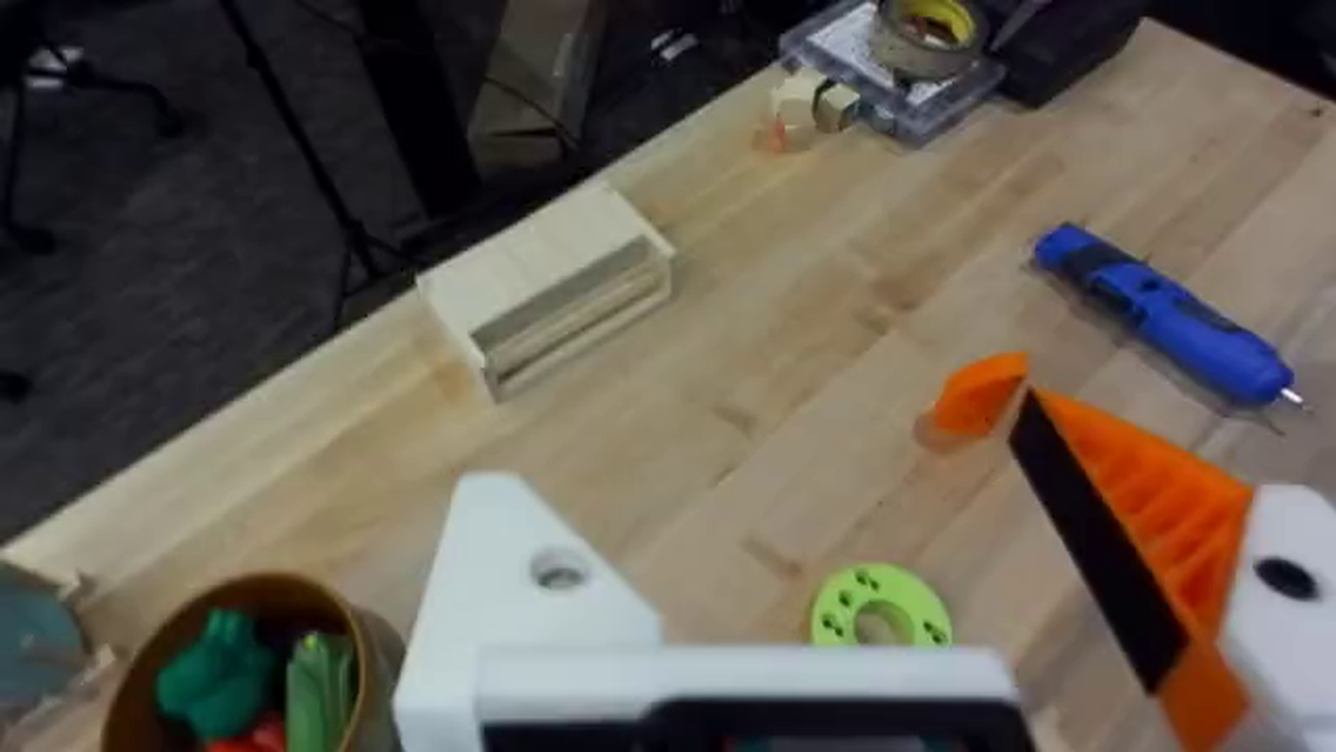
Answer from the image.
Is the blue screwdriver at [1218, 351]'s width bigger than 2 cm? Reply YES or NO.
YES.
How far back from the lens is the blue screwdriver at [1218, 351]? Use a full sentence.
The blue screwdriver at [1218, 351] has a depth from the camera of 56.2 cm.
